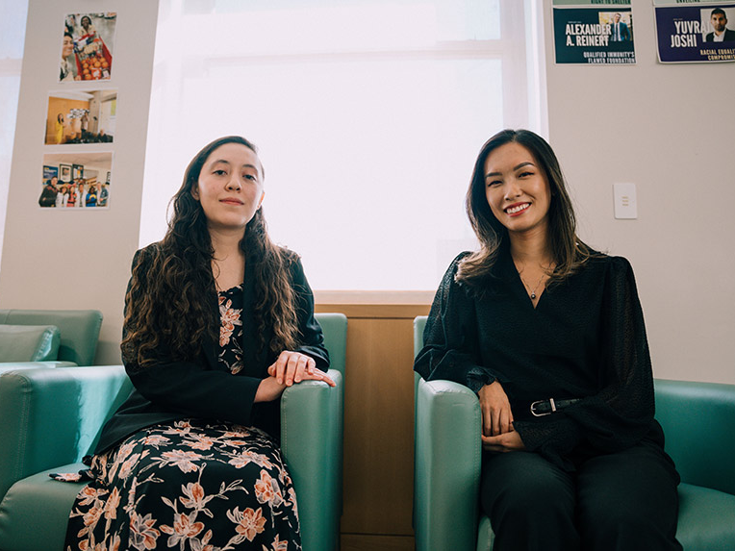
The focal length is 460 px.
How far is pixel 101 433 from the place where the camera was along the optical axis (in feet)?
4.07

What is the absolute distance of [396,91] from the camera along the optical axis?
2.09 m

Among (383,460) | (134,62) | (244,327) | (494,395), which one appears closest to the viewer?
(494,395)

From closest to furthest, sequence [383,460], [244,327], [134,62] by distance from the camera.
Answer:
[244,327] < [383,460] < [134,62]

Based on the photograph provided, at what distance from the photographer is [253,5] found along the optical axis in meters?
2.21

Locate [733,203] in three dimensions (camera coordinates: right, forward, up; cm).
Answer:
(137, 168, 27)

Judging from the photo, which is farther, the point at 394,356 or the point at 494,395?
the point at 394,356

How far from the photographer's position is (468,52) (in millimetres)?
2078

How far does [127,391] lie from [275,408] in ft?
1.85

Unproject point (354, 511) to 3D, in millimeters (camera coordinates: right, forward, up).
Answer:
(-47, 1705, -874)

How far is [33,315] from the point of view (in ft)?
5.79

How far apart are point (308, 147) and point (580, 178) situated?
3.81 ft

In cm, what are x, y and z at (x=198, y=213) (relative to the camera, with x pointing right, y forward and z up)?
(-51, 141, 19)

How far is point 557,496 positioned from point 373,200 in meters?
1.45

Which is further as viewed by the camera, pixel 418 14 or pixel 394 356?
pixel 418 14

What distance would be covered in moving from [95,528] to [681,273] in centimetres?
194

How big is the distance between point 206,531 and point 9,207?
187 cm

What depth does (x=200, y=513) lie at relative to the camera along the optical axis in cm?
87

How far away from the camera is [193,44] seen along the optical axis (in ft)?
7.24

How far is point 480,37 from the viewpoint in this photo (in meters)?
2.08

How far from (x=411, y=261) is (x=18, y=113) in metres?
1.84

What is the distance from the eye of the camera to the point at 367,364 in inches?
68.6

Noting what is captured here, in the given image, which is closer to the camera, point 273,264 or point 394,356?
point 273,264
